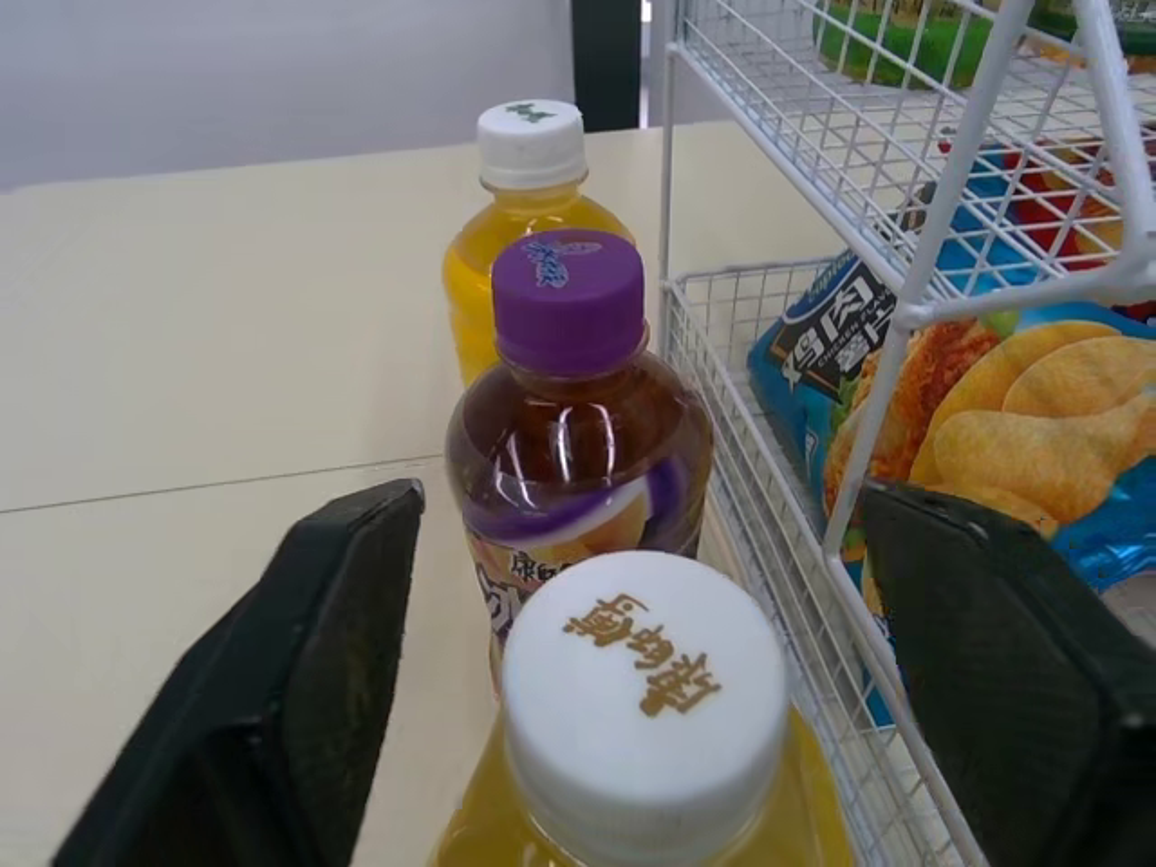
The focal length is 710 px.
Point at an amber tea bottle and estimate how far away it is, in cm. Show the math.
Location: (580, 443)
Opposite edges: (448, 471), (705, 414)
Size in the image = √((705 - 448)² + (471 - 414)²) = 263 px
Physical size ≈ 5.7 cm
Depth = focal length · physical size / size in the image = 710 · 5.7 / 263 = 15.4 cm
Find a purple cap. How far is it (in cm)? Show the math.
Location: (568, 284)
Opposite edges: (496, 305), (644, 299)
Size in the image = √((644 - 496)² + (305 - 299)²) = 148 px
Physical size ≈ 2.8 cm
Depth = focal length · physical size / size in the image = 710 · 2.8 / 148 = 13.4 cm
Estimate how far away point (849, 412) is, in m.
0.228
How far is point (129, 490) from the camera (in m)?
0.312
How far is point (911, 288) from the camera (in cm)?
11.5
